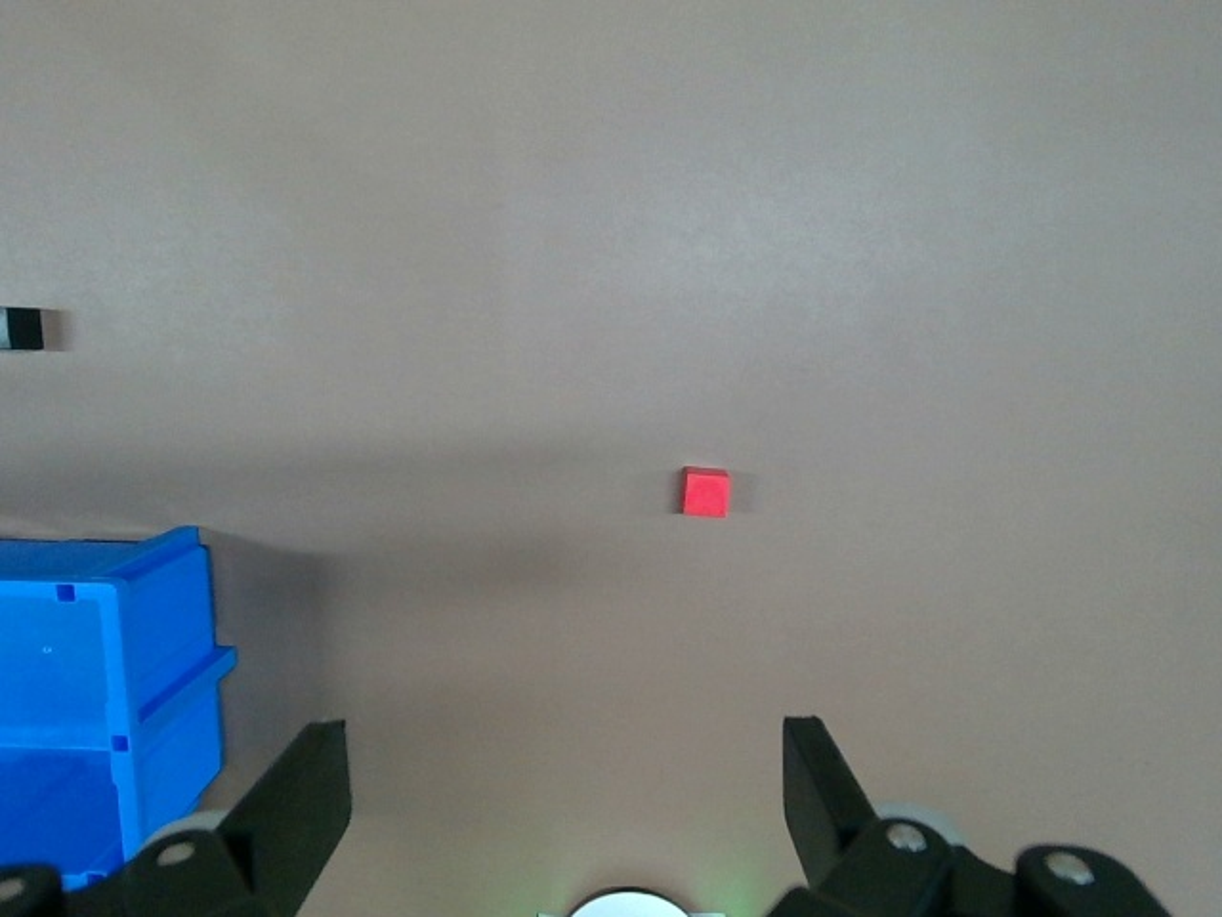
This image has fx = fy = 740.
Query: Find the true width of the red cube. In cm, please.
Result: ~3.8 cm
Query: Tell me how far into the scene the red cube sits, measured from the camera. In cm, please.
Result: ~61.6 cm
